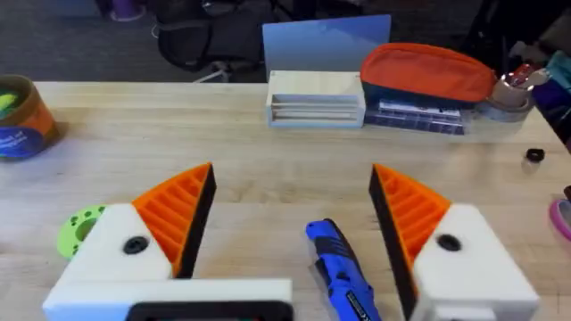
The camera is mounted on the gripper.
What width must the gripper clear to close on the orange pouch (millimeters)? 109
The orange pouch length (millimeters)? 232
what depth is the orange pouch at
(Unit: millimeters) 591
